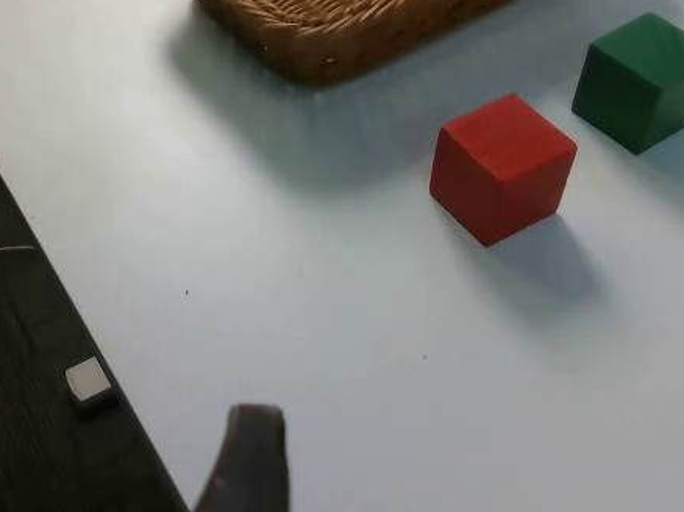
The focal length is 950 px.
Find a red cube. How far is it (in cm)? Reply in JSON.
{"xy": [503, 163], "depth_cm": 47.2}
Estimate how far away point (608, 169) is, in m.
0.533
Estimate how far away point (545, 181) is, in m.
0.483
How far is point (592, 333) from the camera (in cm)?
46.1
